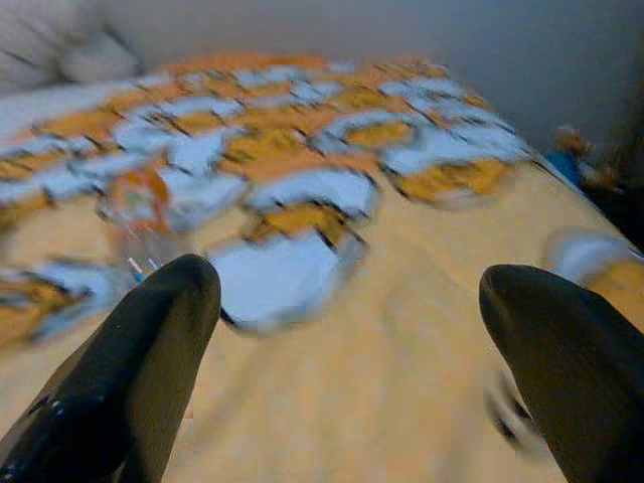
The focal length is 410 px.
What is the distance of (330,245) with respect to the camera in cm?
34.3

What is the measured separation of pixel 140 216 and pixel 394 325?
22.0 centimetres

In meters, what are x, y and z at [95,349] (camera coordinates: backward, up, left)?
(-0.062, -0.017, 0.034)

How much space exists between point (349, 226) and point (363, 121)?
1.069 feet

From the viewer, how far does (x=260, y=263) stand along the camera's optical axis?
1.089 feet

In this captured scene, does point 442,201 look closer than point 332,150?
Yes

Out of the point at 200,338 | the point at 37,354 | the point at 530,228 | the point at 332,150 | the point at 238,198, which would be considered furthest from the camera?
the point at 332,150

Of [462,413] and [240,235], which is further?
[240,235]

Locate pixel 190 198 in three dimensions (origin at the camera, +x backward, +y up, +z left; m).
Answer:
(-0.446, 0.044, 0.143)

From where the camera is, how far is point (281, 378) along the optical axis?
0.790 ft

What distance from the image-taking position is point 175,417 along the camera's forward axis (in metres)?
0.075

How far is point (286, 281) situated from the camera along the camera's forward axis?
0.310m

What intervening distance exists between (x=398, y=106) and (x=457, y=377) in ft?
1.827

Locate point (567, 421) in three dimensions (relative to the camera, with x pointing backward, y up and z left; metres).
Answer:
(-0.074, -0.033, -0.044)

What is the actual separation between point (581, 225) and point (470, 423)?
0.214m

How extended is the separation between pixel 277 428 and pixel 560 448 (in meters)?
0.168

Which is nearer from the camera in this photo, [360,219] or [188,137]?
[360,219]

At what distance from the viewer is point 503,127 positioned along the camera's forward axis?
56.4cm

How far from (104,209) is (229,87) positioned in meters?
0.606

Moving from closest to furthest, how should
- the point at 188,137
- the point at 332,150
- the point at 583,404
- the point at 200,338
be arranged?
the point at 583,404, the point at 200,338, the point at 332,150, the point at 188,137

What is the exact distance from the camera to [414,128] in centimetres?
57.9

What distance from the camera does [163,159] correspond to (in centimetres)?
57.0

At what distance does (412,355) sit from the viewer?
0.803 feet
